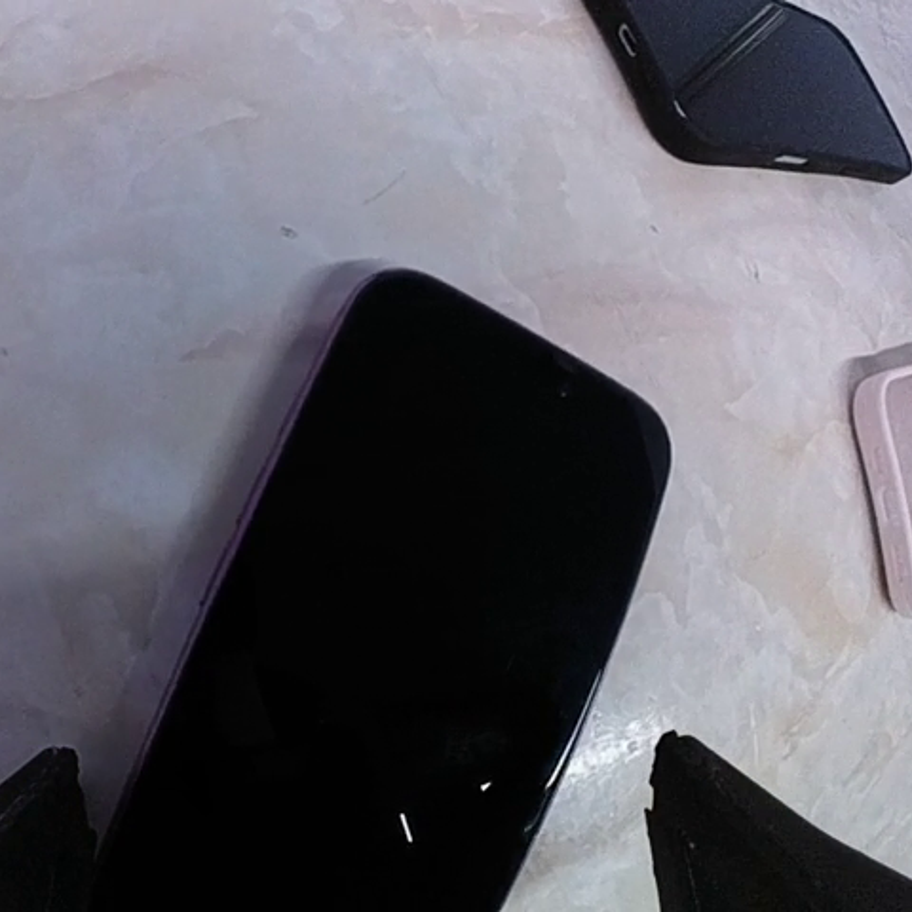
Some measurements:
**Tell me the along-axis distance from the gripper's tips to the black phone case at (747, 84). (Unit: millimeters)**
Projected onto the approach axis, the distance from the fingertips to the black phone case at (747, 84) comes to 126 mm.

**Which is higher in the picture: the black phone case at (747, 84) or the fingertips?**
In the picture, the black phone case at (747, 84) appears higher than the fingertips.

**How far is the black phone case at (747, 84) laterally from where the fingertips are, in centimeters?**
The left/right displacement of the black phone case at (747, 84) relative to the tool tip is 11.5 cm right.

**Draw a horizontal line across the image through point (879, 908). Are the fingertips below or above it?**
In the image, the fingertips are above point (879, 908).

